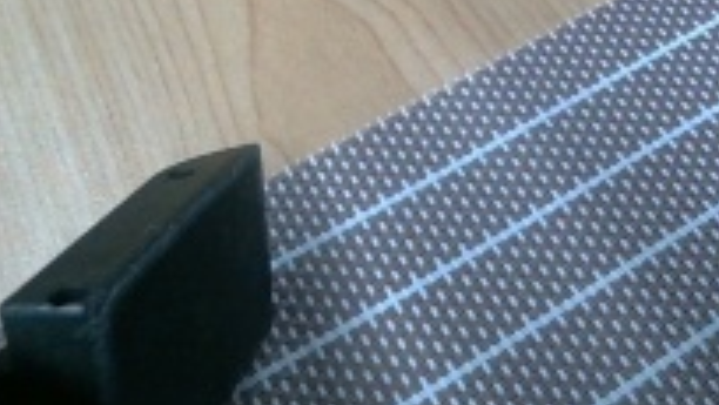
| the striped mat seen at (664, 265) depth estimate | 9.8 cm. |
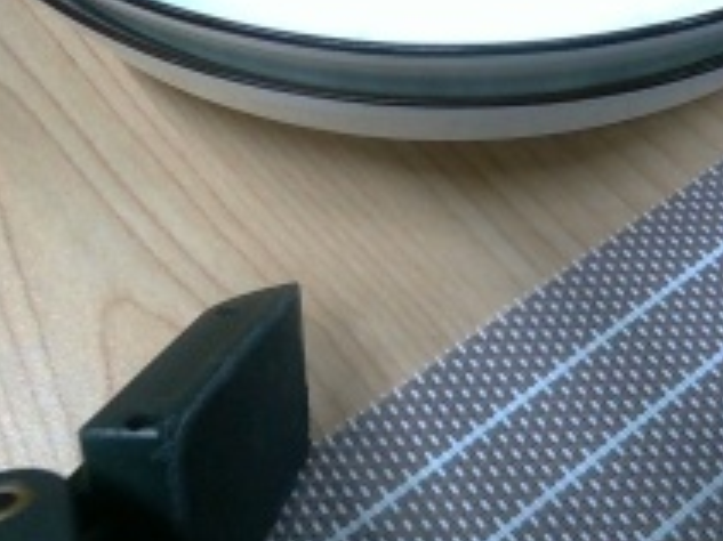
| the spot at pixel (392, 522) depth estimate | 9.7 cm. |
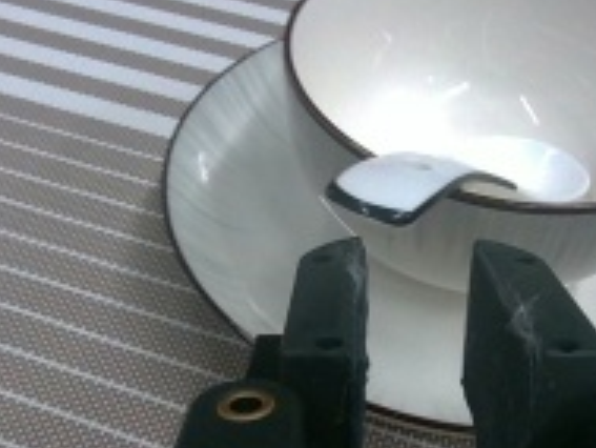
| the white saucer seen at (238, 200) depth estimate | 22.5 cm. |
